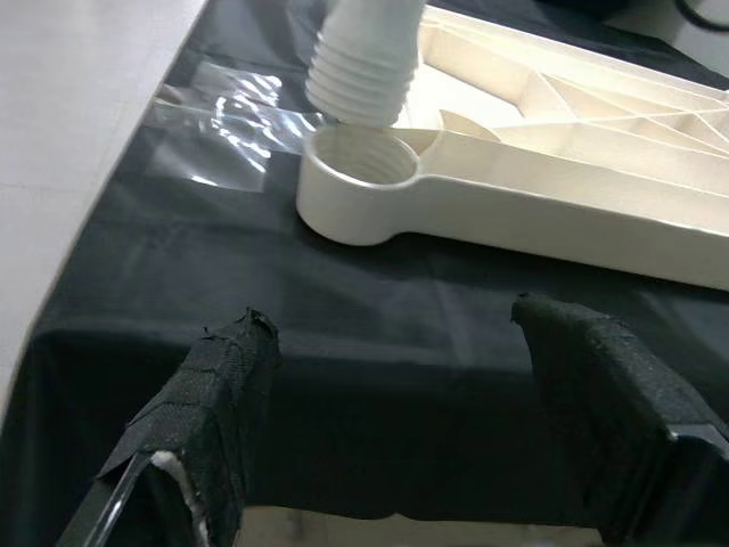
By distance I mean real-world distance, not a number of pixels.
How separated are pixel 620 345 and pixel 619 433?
0.044 ft

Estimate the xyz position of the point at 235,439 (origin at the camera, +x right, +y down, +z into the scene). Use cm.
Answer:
(-2.1, 2.7, 7.4)

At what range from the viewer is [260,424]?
91 mm

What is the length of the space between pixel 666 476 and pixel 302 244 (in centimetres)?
18.7

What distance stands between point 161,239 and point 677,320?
27.5cm

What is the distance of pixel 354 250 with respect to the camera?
23.4 cm

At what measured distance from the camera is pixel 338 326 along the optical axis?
199 mm

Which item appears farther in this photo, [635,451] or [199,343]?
[199,343]

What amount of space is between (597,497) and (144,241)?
198 millimetres

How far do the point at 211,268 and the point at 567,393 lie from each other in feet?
0.537

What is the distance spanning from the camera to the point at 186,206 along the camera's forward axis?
0.228 metres

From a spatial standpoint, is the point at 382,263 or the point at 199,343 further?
the point at 382,263

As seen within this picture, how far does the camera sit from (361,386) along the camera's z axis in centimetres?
19.1

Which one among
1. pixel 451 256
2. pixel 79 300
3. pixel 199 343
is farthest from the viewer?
pixel 451 256

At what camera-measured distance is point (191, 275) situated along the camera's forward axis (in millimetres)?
200

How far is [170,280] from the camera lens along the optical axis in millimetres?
195

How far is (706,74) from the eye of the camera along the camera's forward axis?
77.0 centimetres

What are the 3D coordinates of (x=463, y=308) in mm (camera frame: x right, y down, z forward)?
(47, 18, 222)

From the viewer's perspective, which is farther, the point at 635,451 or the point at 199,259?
the point at 199,259

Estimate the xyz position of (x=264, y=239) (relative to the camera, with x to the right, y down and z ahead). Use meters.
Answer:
(-0.049, -0.015, 0.225)

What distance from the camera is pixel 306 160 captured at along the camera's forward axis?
8.61 inches

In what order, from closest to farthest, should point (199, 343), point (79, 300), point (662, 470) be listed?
point (662, 470)
point (199, 343)
point (79, 300)
